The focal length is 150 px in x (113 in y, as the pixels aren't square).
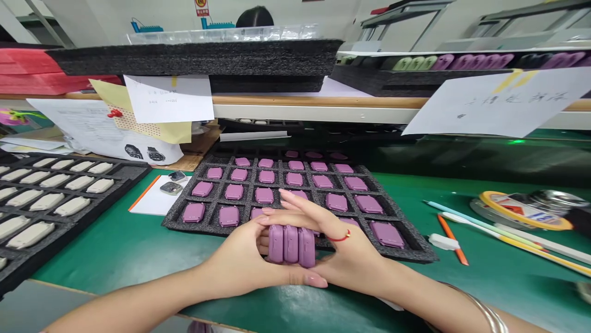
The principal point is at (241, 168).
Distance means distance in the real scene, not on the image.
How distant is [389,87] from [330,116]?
8.1 cm

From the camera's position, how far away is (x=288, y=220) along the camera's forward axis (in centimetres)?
15.8

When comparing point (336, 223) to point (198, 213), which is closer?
point (336, 223)

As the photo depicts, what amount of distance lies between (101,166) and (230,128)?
0.470 metres

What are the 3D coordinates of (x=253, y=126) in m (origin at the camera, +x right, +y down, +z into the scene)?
(0.051, -0.235, 0.627)

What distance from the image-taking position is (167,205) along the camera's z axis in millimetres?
324

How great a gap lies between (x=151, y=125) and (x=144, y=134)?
0.043 m

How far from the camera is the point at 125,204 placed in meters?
0.336

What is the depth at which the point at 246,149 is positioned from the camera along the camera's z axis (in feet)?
1.554

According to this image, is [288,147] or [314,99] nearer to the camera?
[314,99]

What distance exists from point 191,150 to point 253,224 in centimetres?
41.4

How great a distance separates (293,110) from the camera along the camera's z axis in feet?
0.835

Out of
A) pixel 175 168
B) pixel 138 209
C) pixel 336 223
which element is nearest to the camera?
pixel 336 223

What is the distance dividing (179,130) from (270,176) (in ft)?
0.811

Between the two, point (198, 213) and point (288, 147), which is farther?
point (288, 147)

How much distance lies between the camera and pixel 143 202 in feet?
1.088

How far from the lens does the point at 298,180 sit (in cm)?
35.7

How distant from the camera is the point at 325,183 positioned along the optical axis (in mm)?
345

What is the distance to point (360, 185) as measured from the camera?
33.7 cm

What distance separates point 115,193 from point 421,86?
1.965ft

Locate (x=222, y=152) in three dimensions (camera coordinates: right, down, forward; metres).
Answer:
(-0.057, -0.064, 0.460)

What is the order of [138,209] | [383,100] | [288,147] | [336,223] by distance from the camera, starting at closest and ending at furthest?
[336,223], [383,100], [138,209], [288,147]

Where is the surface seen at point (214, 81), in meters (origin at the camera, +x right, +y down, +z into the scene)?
(-0.046, -0.200, 0.257)
